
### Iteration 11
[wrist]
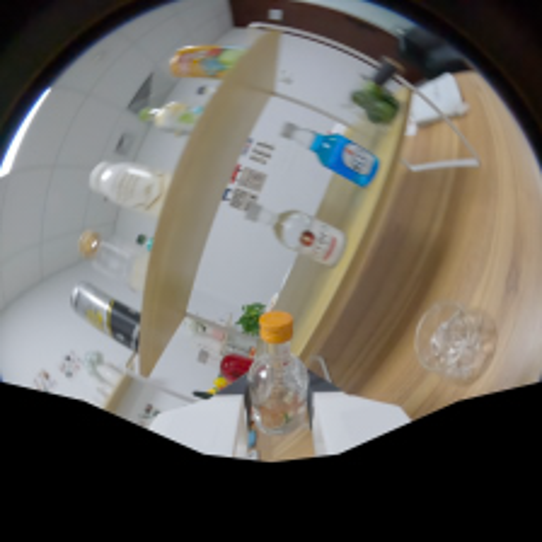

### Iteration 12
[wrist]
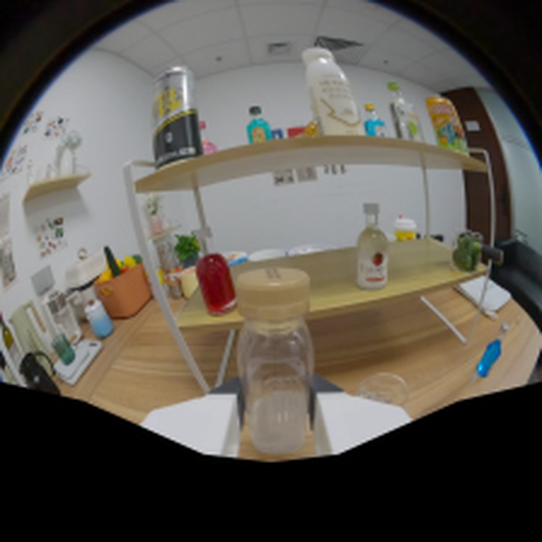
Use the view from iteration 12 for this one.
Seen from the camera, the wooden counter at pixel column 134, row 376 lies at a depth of 34.5 centimetres.

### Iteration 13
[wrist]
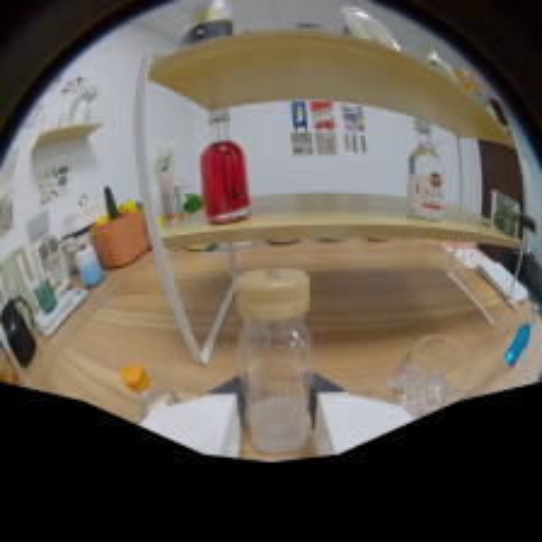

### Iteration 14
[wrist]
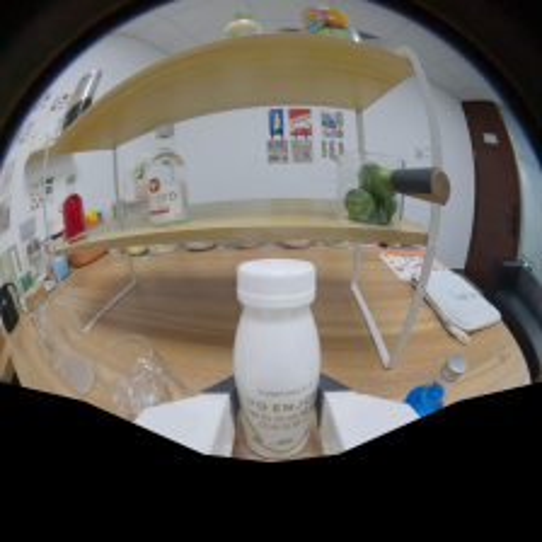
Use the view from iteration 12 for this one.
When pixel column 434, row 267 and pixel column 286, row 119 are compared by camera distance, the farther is pixel column 286, row 119.
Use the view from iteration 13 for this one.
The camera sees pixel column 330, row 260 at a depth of 46.8 centimetres.
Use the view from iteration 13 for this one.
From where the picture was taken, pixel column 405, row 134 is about 143.2 centimetres away.
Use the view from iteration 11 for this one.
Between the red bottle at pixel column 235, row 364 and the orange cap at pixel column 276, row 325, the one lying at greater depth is the red bottle.
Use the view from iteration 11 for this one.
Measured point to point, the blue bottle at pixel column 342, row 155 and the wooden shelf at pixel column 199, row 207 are 16.9 centimetres apart.
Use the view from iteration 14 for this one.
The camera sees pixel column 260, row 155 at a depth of 173.5 centimetres.
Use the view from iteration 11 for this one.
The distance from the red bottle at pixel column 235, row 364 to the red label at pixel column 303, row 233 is 17.2 centimetres.
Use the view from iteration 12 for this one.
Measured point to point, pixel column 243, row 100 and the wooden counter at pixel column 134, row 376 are 226.9 centimetres apart.
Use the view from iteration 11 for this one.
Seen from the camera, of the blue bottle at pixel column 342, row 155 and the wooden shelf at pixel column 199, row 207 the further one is the wooden shelf.
